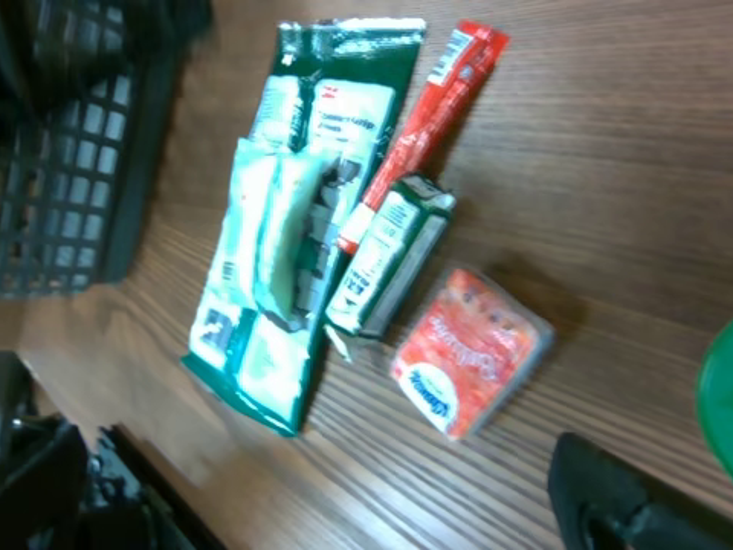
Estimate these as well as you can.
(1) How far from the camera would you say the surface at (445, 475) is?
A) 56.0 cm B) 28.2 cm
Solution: B
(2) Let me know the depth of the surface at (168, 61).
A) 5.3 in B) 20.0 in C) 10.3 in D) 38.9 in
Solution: B
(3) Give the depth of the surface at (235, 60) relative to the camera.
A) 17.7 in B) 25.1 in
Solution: A
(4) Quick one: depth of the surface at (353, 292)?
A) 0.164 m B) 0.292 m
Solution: B
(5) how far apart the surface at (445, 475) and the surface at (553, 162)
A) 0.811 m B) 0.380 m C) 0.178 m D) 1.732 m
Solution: C
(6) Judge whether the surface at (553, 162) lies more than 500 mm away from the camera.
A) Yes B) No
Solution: B
